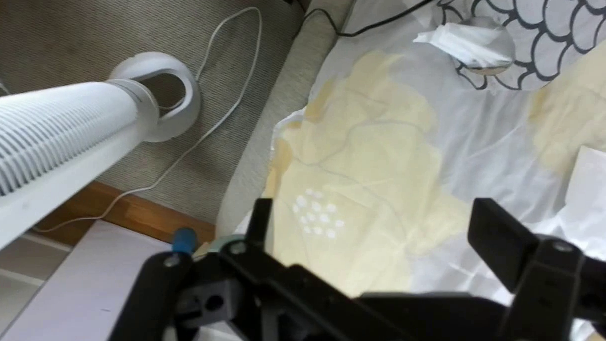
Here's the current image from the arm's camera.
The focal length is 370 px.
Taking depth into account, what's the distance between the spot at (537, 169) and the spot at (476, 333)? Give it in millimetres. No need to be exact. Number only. 527
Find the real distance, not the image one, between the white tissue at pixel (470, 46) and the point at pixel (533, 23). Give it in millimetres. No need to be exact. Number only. 56
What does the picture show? A black gripper is over a bed or couch covered with yellow floral fabric, with a white tower fan standing on the floor beside it.
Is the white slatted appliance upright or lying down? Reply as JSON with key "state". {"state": "upright"}
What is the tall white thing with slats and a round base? A tower fan
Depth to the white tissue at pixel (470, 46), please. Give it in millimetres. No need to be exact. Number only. 381
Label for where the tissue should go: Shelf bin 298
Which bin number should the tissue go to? Bin 298
